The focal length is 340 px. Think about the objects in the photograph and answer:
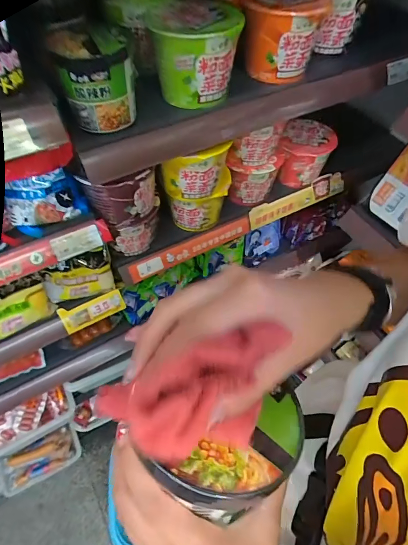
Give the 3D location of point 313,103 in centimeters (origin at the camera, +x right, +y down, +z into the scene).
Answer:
(20.8, -32.0, 64.5)

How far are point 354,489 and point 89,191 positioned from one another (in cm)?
52.7

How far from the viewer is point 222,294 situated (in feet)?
0.624

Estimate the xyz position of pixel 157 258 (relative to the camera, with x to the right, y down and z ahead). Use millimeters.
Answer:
(-102, -30, 748)

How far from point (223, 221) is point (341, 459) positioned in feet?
1.934

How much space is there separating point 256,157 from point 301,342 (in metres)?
0.594

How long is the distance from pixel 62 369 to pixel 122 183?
61.3 centimetres

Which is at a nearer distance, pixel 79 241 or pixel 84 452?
pixel 79 241

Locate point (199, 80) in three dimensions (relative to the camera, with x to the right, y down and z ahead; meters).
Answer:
(-0.007, -0.293, 0.521)

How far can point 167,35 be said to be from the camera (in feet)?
1.513

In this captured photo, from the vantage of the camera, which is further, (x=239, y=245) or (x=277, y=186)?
(x=239, y=245)

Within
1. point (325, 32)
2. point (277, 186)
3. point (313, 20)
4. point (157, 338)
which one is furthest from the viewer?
point (277, 186)

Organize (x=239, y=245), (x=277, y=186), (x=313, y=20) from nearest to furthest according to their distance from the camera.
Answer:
(x=313, y=20) < (x=277, y=186) < (x=239, y=245)

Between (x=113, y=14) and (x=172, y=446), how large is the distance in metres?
0.674

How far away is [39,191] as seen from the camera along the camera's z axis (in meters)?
0.509

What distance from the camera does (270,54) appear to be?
574 millimetres

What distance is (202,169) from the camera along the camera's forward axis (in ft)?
1.968

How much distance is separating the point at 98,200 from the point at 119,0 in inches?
12.38

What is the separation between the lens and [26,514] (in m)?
1.199

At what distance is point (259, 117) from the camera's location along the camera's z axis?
587 mm

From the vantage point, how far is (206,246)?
31.42 inches

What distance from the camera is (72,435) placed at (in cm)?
114.6

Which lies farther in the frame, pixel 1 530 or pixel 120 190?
pixel 1 530
